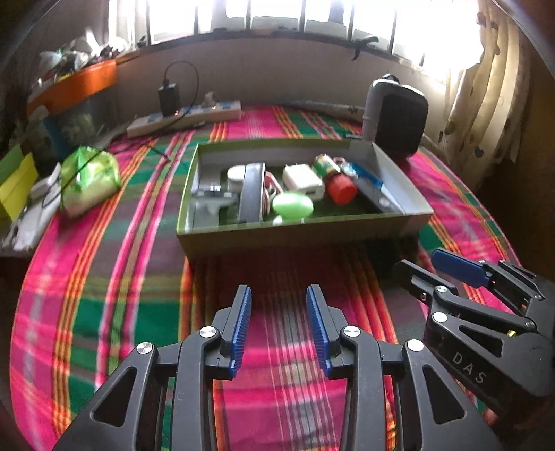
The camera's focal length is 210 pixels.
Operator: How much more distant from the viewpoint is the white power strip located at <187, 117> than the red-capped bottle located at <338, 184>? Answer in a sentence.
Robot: Behind the red-capped bottle located at <338, 184>, at a greater camera distance, sits the white power strip located at <187, 117>, by 0.153 meters.
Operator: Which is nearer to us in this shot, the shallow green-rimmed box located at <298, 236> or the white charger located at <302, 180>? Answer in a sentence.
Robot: Checking the shallow green-rimmed box located at <298, 236> against the white charger located at <302, 180>, the one with less depth is the shallow green-rimmed box.
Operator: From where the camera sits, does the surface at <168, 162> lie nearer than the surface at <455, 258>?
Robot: No
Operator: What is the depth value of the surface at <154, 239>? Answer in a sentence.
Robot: Seen from the camera, the surface at <154, 239> lies at a depth of 0.179 meters.
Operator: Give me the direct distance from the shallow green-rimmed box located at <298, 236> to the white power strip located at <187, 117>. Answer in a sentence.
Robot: The vector from the shallow green-rimmed box located at <298, 236> to the white power strip located at <187, 117> has a length of 0.364 meters.
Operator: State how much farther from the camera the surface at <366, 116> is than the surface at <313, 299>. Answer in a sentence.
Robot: The surface at <366, 116> sits deeper in the scene than the surface at <313, 299>, by 0.183 meters.
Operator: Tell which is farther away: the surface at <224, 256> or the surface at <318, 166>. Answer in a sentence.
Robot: Of the surface at <224, 256> and the surface at <318, 166>, the one with the larger depth is the surface at <318, 166>.
